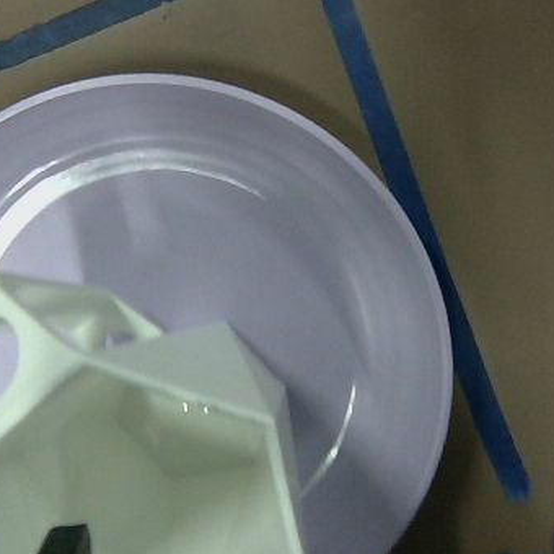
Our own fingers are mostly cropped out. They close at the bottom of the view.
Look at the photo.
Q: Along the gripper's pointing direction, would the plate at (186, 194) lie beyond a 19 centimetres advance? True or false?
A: False
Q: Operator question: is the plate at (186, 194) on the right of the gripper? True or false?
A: False
